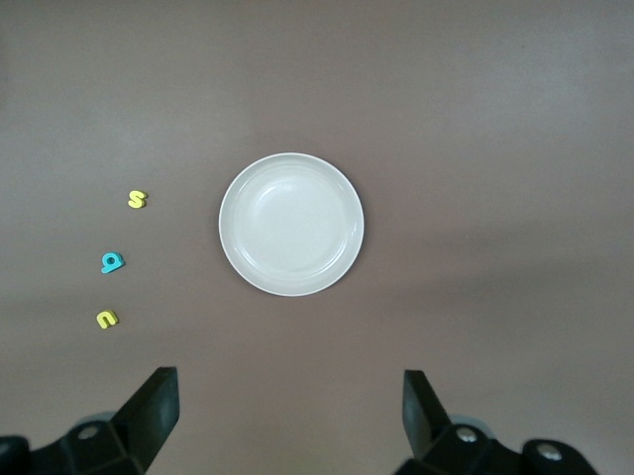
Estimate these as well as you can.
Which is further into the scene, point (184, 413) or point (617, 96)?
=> Point (184, 413).
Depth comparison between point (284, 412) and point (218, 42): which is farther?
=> Point (284, 412).
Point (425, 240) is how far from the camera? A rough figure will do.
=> 553 millimeters.
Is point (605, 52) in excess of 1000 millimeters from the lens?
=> No.
